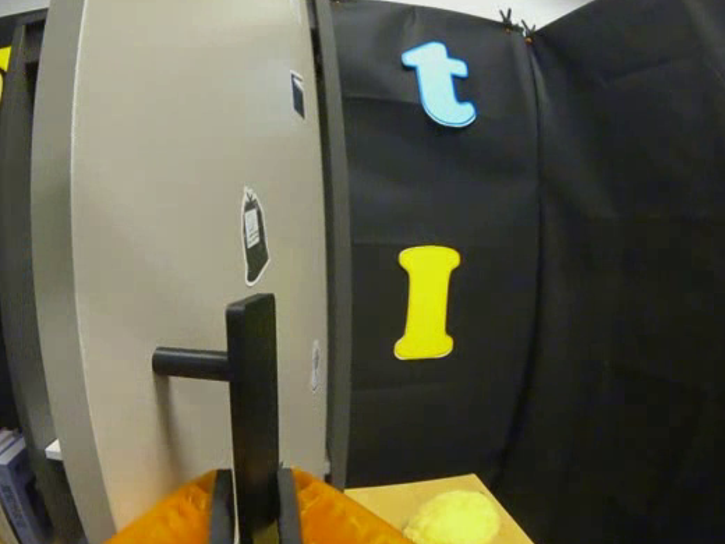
Question: Is the spot at (498, 466) further away from the camera than the spot at (381, 283)? Reply YES or NO.
Answer: YES

Question: camera to the spot at (99, 435) distance pls
Report lengths in mm. Digits only.
Answer: 93

Question: What's the z-distance of the spot at (481, 258) from the camera in mm? Digits only.
Answer: 1149

